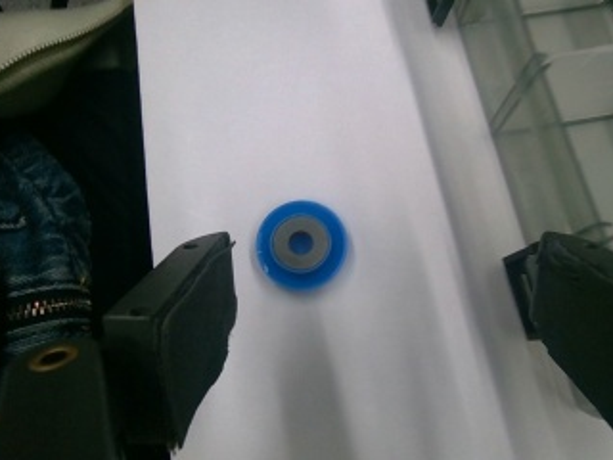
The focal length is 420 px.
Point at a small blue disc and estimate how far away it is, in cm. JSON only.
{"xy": [303, 234], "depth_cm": 13.1}
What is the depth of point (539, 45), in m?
0.160
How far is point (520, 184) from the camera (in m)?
0.144
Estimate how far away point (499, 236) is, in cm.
14.0
